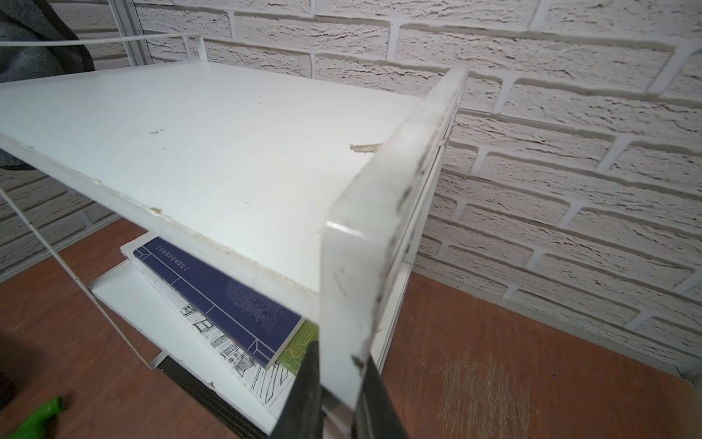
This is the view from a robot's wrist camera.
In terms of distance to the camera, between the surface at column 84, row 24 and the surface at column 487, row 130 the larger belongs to the surface at column 84, row 24.
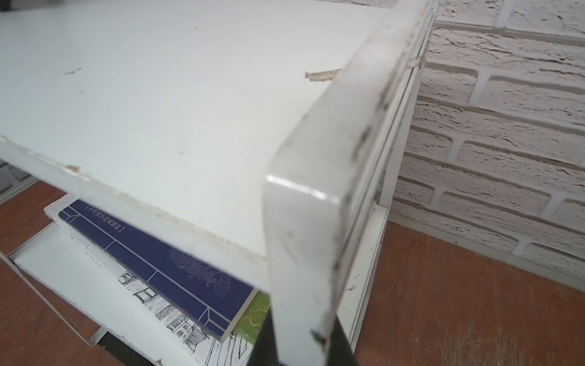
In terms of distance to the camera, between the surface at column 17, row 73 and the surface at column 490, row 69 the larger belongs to the surface at column 490, row 69.
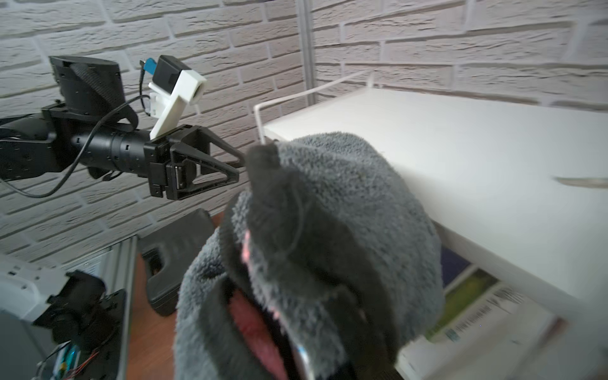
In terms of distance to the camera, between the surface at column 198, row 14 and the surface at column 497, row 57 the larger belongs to the surface at column 198, row 14.
